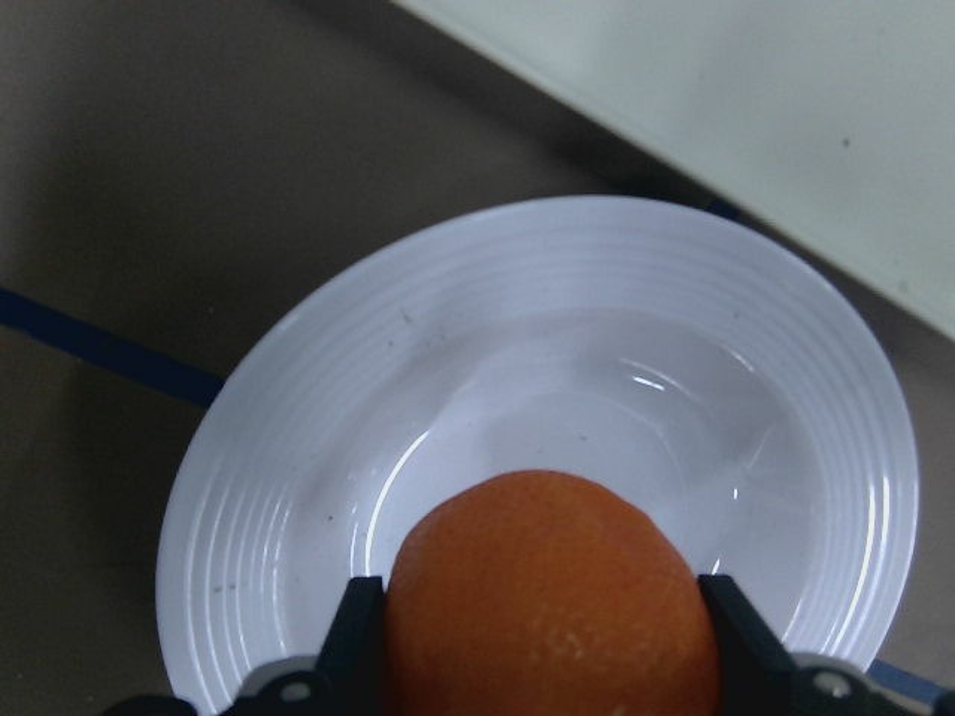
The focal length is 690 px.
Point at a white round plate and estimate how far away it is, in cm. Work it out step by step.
Location: (637, 346)
Edge pixels: (181, 469), (907, 419)
Span in pixels = √((907 − 181)² + (469 − 419)²) = 728 px
Real span ≈ 20.2 cm
Distance from the camera = focal length × real span ÷ span in pixels = 690 × 20.2 ÷ 728 = 19.1 cm
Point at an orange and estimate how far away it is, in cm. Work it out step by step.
Location: (542, 597)
Edge pixels: (387, 592), (699, 592)
Span in pixels = 699 − 387 = 312 px
Real span ≈ 6.2 cm
Distance from the camera = focal length × real span ÷ span in pixels = 690 × 6.2 ÷ 312 = 13.7 cm
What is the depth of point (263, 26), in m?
0.18
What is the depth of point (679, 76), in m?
0.20
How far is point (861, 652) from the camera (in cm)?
22.6
